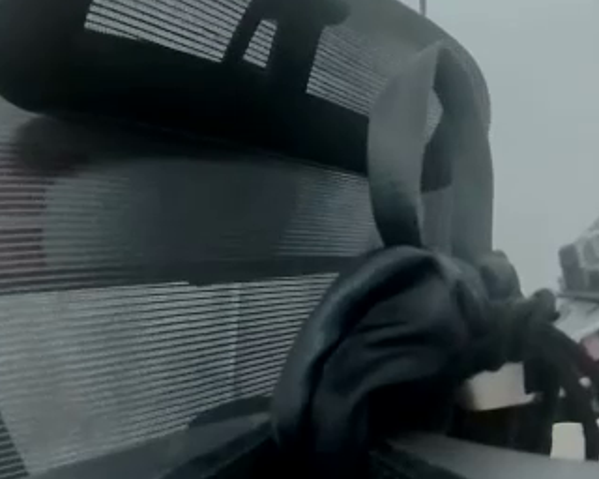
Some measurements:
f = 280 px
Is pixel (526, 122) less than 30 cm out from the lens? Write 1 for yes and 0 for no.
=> 0
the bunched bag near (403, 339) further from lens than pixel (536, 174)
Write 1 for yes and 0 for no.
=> 0
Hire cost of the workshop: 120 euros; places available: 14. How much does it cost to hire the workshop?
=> Hiring the workshop costs 120 euros.
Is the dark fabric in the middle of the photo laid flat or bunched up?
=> Bunched up
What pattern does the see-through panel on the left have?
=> It has fine, closely spaced lines running roughly sideways.
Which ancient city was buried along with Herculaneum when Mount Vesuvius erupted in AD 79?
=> The city of Pompeii was buried in that eruption.
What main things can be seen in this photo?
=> A mesh panel with a dark frame, a dark fabric bundle and a strap loop
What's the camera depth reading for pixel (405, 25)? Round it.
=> 22 cm.
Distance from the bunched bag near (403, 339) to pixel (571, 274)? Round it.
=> 18 cm.
